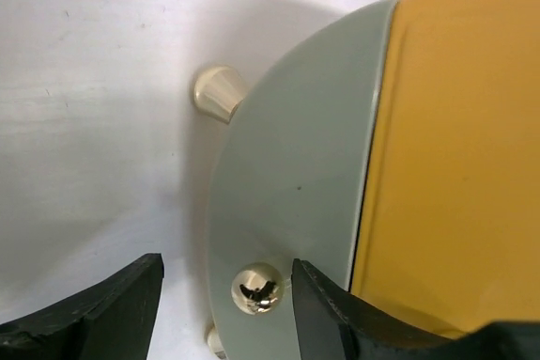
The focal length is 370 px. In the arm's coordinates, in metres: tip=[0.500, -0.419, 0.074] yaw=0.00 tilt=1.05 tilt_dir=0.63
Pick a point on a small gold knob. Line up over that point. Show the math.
Small gold knob: pixel (256, 288)
Spot straight below the gripper: (141, 237)
Error right in the picture ≈ 0.002 m
Error up in the picture ≈ -0.007 m
Picture right, in the arm's axes = (cos(yaw), sin(yaw)) = (cos(0.00), sin(0.00)) = (1.000, 0.000)
Picture up, in the arm's axes = (-sin(yaw), cos(yaw)) = (0.000, 1.000)
Move = error right · picture right + error up · picture up = 0.002 · (1.000, 0.000) + (-0.007) · (0.000, 1.000) = (0.002, -0.007) m
New position = tip + move = (0.500, -0.419) + (0.002, -0.007) = (0.502, -0.426) m
Distance to move = √(0.002² + (-0.007)²) = 0.007 m
Lined up to begin with (within 0.02 m)? 0.007 < 0.02, so yes
